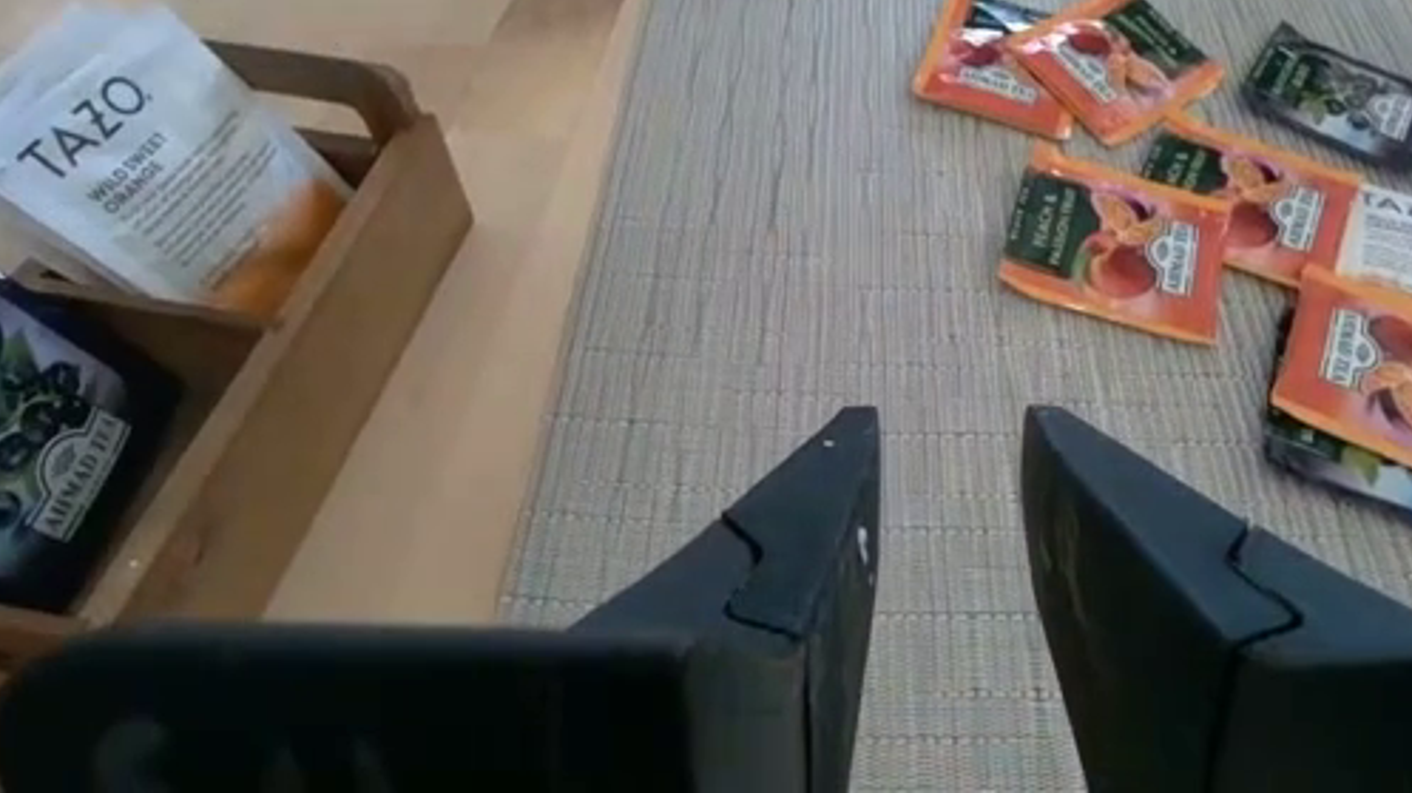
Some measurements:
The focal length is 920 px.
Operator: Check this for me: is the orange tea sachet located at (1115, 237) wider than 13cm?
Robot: No
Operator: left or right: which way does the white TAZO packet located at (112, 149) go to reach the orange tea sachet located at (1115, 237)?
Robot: right
